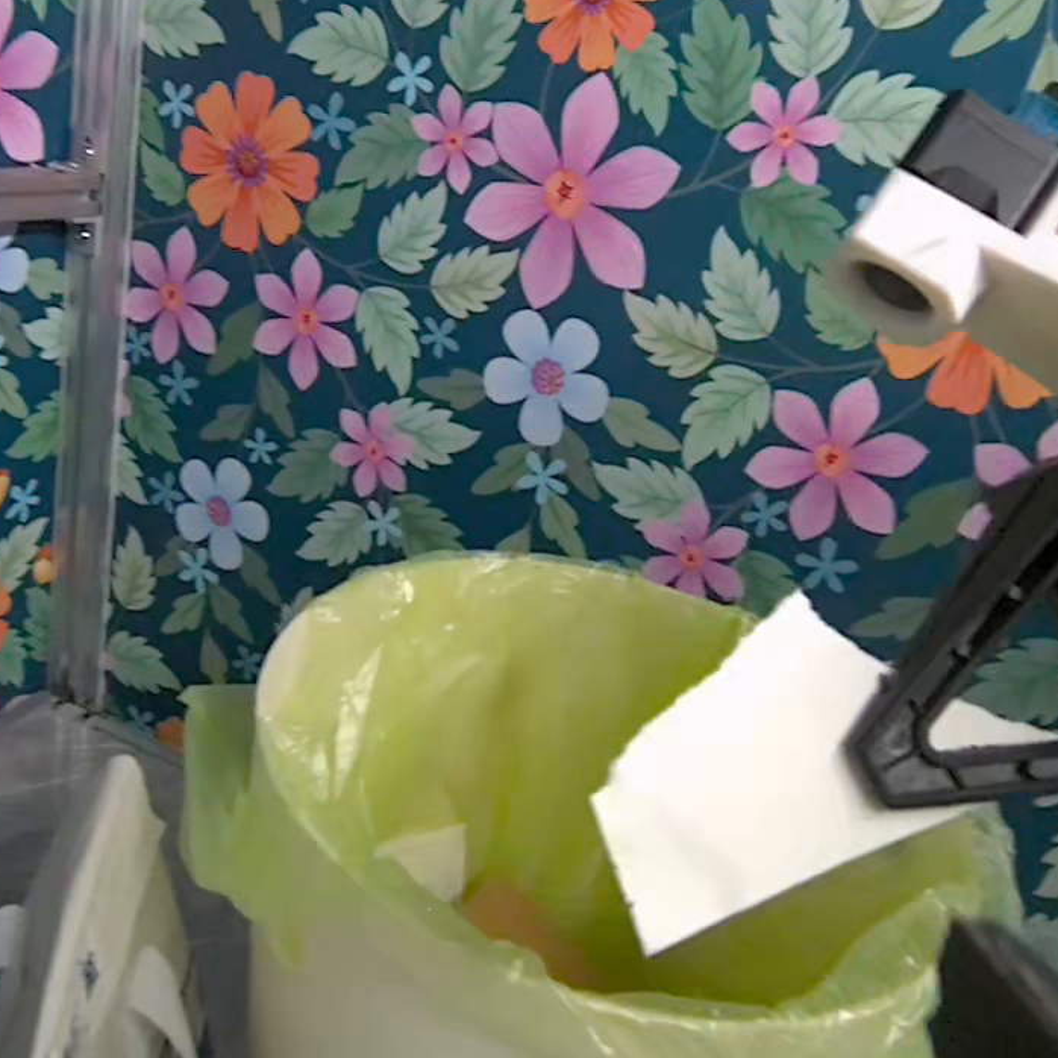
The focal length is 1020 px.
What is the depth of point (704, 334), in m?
0.659
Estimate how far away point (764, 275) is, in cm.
63.8
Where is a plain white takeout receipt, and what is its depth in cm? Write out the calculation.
Position in the image: (738, 813)
Edges: (602, 830), (858, 715)
Size in pixels = √((858 − 602)² + (830 − 715)²) = 281 px
True size ≈ 6.1 cm
Depth = focal length × true size / size in pixels = 1020 × 6.1 / 281 = 22.1 cm
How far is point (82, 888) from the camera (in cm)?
30.6
